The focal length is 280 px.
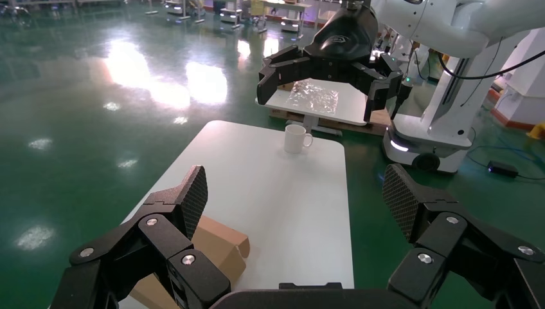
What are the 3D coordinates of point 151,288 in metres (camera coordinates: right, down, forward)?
(-0.227, 0.243, 0.516)

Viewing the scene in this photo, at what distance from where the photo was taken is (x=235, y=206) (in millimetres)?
810

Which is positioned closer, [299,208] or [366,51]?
[366,51]

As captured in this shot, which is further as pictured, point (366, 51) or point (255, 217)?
point (255, 217)

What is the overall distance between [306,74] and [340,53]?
0.045 metres

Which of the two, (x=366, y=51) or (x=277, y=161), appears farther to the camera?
(x=277, y=161)

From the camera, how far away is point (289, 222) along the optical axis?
30.47 inches

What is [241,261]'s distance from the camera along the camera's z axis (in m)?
0.609

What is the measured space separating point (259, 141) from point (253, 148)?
2.36 inches

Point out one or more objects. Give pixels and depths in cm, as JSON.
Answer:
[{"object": "white mug", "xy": [295, 138], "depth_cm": 104.8}]

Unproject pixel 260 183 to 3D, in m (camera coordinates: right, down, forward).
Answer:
(-0.041, 0.081, 0.910)

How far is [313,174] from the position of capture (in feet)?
3.190

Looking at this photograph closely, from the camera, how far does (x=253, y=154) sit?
1.050 meters

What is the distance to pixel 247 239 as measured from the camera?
63.1 centimetres

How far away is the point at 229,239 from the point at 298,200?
294 millimetres

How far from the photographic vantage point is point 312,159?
105.2 cm

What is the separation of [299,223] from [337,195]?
187 mm

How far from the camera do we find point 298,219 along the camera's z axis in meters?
0.786
